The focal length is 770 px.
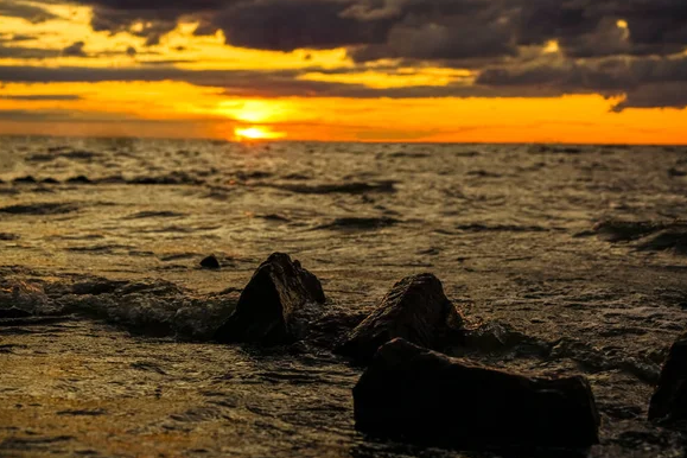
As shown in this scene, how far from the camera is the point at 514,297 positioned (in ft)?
28.7

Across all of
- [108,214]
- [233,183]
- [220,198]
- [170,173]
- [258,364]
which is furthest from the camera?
[170,173]

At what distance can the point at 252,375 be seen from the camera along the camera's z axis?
5.47m

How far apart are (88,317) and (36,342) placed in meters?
1.08

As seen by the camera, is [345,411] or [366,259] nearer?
[345,411]

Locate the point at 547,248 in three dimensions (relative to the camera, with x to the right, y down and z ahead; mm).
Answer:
(3506, 336, 13192)

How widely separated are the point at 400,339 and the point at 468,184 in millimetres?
28502

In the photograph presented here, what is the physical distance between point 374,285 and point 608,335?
329cm

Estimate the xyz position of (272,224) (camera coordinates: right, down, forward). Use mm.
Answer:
(-1568, -92, 16882)

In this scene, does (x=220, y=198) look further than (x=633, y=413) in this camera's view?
Yes

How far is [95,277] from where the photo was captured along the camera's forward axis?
936 cm

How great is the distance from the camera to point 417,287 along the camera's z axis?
6481 mm

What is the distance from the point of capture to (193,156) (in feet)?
241

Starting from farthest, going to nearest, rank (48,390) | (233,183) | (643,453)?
1. (233,183)
2. (48,390)
3. (643,453)

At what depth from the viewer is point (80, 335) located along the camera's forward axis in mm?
6595

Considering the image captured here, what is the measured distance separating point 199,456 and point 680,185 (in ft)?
115

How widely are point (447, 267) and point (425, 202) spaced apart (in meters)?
12.3

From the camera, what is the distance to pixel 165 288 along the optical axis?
27.8 feet

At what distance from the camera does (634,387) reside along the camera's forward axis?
5423 mm

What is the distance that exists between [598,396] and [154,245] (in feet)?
30.8

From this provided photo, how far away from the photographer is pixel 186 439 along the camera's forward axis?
4130 millimetres

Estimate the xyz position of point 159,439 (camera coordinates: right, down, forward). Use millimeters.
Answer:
(-982, 1124, 4090)

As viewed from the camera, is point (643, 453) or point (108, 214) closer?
point (643, 453)
